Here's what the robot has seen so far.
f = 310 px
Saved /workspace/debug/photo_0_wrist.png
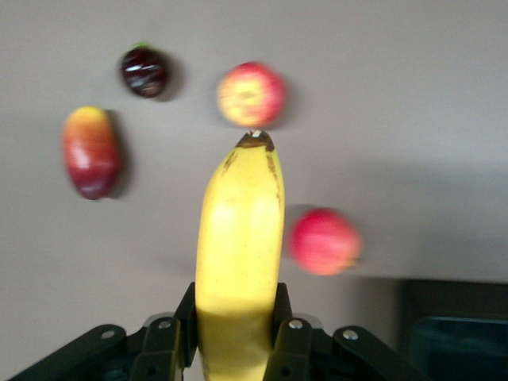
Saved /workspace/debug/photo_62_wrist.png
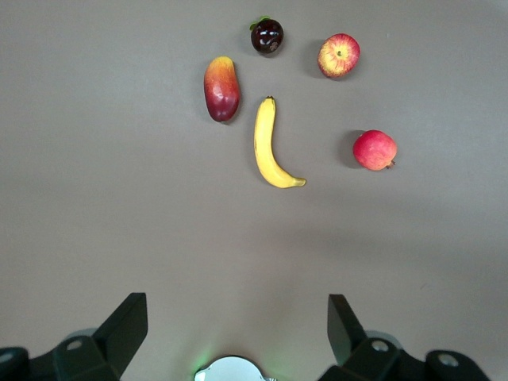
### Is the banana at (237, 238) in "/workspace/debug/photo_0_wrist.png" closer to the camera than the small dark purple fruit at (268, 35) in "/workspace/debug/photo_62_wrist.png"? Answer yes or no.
Yes.

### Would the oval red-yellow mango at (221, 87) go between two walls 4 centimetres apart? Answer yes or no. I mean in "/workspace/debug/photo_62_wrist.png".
No.

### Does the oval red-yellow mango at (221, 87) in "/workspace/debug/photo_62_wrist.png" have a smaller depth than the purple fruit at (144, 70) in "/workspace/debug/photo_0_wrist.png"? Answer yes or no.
No.

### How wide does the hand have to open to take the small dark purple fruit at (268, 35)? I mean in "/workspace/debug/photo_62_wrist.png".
Roughly 5.9 centimetres.

